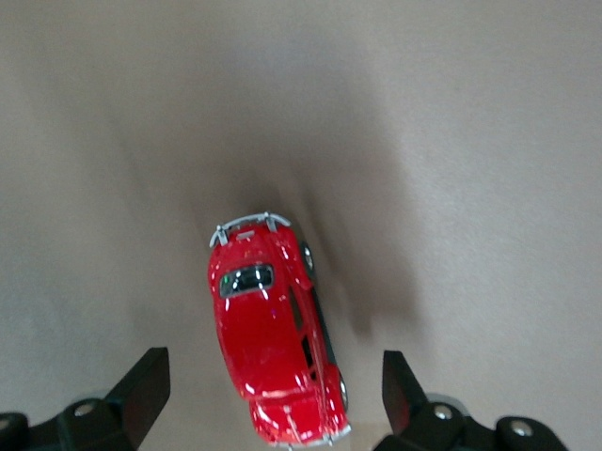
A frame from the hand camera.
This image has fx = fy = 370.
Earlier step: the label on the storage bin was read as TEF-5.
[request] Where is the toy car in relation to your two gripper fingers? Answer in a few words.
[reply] between the two fingers
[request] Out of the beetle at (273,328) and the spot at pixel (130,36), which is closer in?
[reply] beetle at (273,328)
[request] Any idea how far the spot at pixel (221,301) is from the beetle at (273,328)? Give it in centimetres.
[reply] 2.4
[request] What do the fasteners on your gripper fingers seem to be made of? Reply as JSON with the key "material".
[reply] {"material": "metal"}
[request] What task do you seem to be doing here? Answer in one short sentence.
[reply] I seem to be reaching to pick up a red toy car.
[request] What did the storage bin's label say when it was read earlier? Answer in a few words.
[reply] TEF-5
